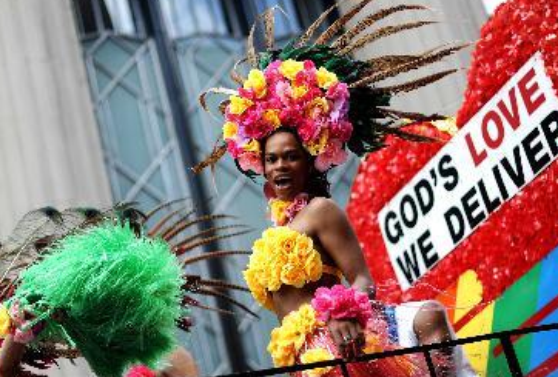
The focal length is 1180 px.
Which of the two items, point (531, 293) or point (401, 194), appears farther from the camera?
point (401, 194)

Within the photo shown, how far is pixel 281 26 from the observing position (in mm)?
12118

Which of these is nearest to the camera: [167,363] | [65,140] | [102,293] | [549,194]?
[102,293]

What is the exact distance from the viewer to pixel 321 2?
493 inches

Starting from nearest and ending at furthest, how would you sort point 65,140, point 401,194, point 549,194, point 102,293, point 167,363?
point 102,293
point 167,363
point 549,194
point 401,194
point 65,140

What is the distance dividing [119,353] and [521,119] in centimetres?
293

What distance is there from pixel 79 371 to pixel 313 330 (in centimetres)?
479

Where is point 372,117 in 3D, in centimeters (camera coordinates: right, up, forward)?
(44, 34, 561)

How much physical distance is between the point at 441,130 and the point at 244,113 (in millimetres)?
2155

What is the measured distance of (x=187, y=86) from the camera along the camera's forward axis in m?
11.3

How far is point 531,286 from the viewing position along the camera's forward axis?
20.3 feet

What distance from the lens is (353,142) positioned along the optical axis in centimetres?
554

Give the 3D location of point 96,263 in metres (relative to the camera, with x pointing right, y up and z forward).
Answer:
(-0.64, -0.27, 4.14)

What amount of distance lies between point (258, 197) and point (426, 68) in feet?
6.71

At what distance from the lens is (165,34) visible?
37.4ft

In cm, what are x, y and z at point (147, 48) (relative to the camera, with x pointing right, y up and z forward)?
(-127, 135, 1133)

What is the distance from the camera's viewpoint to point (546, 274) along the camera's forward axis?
6.08m

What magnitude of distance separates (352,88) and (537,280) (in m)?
1.52

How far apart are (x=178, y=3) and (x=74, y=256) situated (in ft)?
25.6

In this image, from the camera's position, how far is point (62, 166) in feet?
31.3

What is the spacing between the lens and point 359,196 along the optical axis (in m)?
7.64

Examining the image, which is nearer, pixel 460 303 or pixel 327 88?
pixel 327 88

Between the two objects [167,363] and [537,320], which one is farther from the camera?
[537,320]
